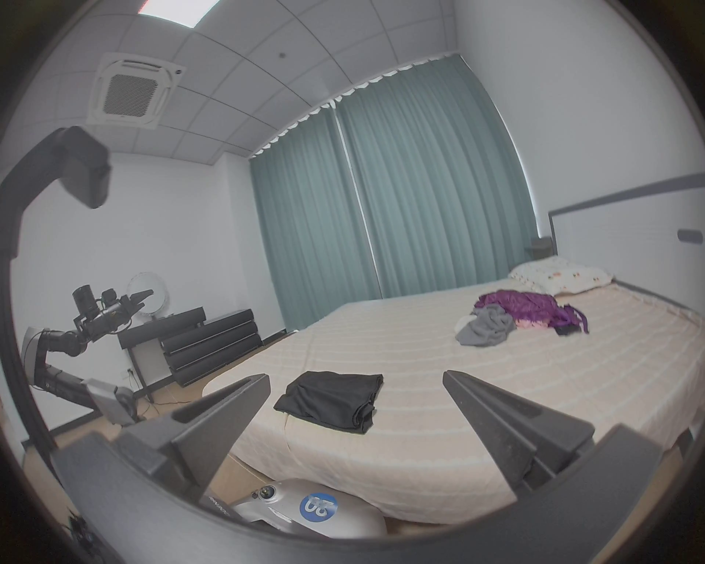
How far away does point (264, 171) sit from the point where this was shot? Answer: 2.496 metres
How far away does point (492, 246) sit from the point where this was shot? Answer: 1.532 metres
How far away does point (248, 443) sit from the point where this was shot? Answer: 0.481 metres
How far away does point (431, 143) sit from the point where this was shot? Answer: 1.543 metres
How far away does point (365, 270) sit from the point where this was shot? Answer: 2.099 metres
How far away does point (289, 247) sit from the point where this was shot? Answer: 2.529 metres
